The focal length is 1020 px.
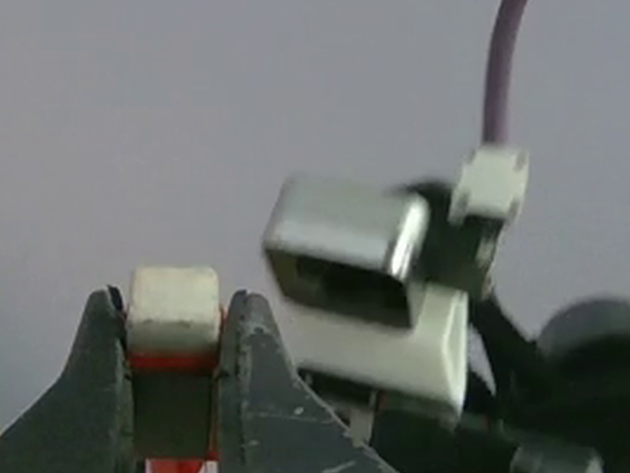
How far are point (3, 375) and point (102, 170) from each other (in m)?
0.174

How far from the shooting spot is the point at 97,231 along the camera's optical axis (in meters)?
0.750

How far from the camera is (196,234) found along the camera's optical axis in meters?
0.735

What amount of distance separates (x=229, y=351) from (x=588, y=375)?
0.241 m

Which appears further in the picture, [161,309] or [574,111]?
[574,111]

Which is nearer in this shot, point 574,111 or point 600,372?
point 600,372

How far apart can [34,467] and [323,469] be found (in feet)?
0.079

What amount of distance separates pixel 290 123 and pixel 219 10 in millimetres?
95

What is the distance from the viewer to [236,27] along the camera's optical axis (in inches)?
27.96

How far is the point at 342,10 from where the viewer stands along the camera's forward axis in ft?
2.283

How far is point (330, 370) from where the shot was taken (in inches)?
11.84

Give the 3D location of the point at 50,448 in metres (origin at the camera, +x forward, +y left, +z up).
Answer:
(0.088, 0.023, -0.019)

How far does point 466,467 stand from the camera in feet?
0.935

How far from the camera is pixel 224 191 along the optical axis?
0.728 m

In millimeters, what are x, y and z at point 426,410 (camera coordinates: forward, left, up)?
(292, -30, -48)

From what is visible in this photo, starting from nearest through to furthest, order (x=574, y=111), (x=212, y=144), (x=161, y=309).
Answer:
(x=161, y=309)
(x=574, y=111)
(x=212, y=144)

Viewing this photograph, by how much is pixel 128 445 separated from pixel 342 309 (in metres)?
0.198

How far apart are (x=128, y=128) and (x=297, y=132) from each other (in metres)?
0.126

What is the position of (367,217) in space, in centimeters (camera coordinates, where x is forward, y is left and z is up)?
(27.8, -1.3, 0.5)

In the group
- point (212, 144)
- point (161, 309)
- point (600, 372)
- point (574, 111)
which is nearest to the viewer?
point (161, 309)

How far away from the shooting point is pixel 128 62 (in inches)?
28.68

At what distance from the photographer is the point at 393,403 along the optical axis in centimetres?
29.4

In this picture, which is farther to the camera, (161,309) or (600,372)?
(600,372)
